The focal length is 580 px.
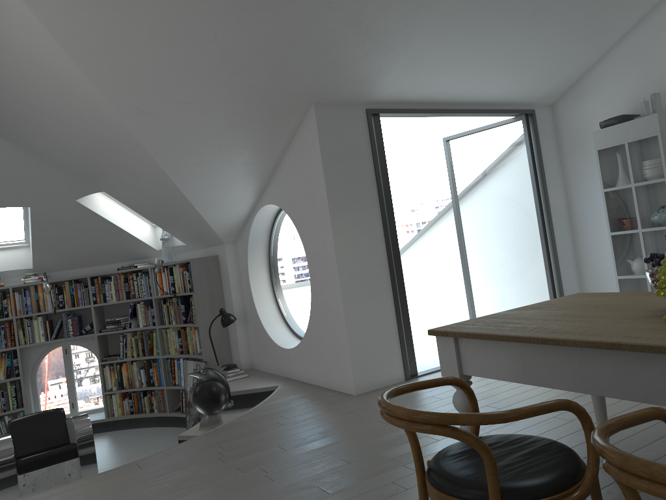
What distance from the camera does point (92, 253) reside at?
7668 mm

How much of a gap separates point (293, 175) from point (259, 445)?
8.01ft

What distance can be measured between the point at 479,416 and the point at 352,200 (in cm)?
354

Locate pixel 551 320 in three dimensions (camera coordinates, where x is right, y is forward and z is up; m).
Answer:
(0.86, 2.26, -0.34)

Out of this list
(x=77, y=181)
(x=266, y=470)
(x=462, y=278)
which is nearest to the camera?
(x=266, y=470)

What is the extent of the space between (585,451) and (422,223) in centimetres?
1788

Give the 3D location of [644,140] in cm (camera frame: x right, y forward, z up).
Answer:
(1294, 2398, 384)

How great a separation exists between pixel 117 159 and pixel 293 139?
158 cm

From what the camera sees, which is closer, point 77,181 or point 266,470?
point 266,470

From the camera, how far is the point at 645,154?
78.7ft

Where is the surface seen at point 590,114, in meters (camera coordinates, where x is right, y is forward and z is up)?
(2.67, 5.98, 1.23)

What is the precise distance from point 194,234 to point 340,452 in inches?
156

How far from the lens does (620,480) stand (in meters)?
1.09

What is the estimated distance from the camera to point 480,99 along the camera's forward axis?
573 cm

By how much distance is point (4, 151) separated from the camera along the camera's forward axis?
237 inches

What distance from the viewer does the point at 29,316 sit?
291 inches

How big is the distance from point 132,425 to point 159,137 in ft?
14.9

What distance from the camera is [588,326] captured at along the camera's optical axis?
203 cm

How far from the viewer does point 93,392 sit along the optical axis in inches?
1170

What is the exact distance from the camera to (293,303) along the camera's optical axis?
2173cm

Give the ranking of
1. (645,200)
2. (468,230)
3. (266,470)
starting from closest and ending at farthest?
(266,470) < (645,200) < (468,230)

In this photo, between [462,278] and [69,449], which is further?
[462,278]
